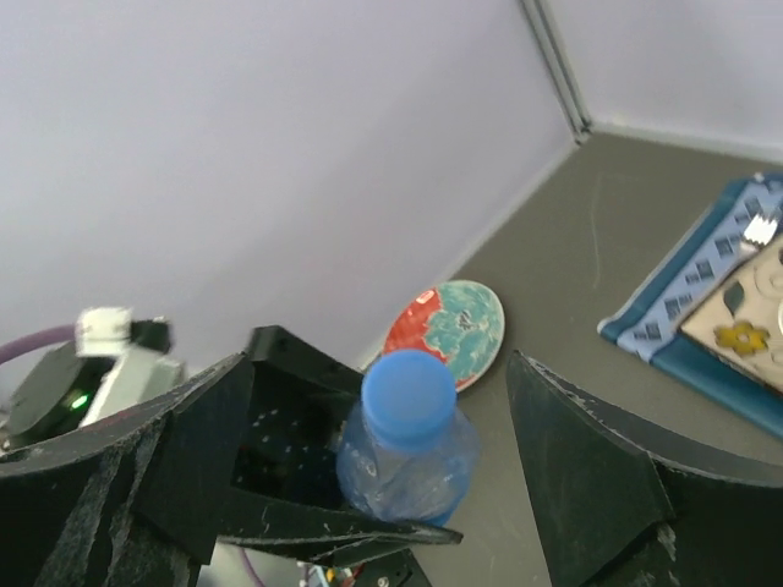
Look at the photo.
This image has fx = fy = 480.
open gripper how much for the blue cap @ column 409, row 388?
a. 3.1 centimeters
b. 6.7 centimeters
a
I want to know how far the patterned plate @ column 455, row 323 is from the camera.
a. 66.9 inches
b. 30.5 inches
b
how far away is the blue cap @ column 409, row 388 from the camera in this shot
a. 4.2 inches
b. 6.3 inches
b
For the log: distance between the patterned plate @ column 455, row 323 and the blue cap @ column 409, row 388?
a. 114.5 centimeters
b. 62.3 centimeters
b
